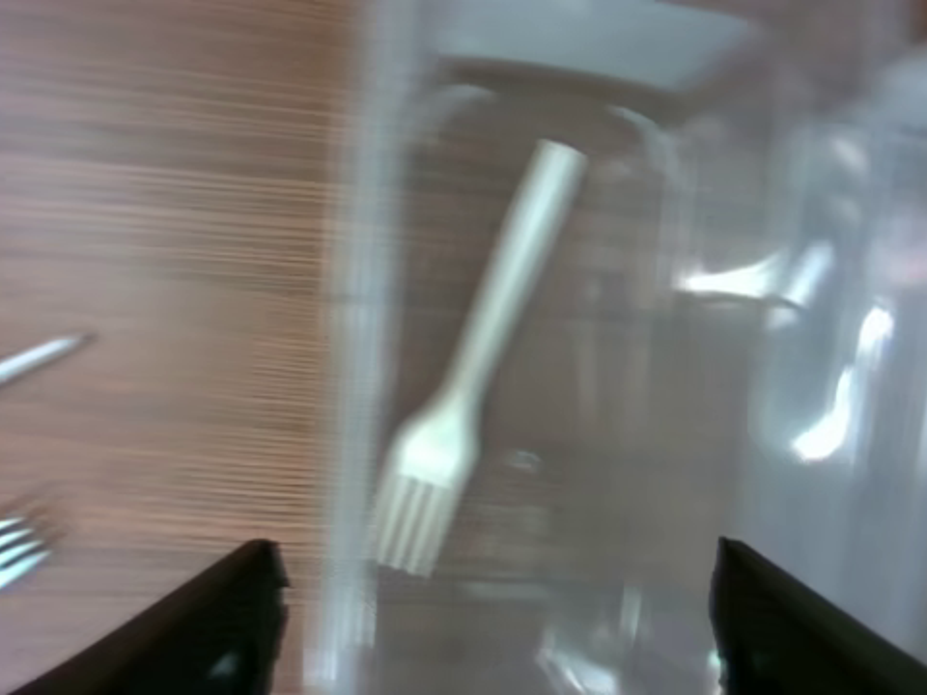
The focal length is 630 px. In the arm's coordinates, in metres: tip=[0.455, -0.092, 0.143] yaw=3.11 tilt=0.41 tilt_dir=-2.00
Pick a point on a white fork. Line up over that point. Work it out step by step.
White fork: at (433, 450)
Where the gripper would land: (437, 402)
Error right in the image ~ -0.001 m
Error up in the image ~ -0.019 m
Image right, in the arm's axes = (cos(yaw), sin(yaw)) = (cos(3.11), sin(3.11)) = (-1.000, 0.032)
Image up, in the arm's axes = (-sin(yaw), cos(yaw)) = (-0.032, -1.000)
Move = error right * image right + error up * image up = -0.001 * (-1.000, 0.032) + (-0.019) * (-0.032, -1.000) = (0.002, 0.019) m
New position = tip + move = (0.455, -0.092) + (0.002, 0.019) = (0.457, -0.073) m
Distance to move = sqrt(0.002**2 + 0.019**2) = 0.019 m
Already lined up (within 0.02 m)? 0.019 < 0.02, so yes
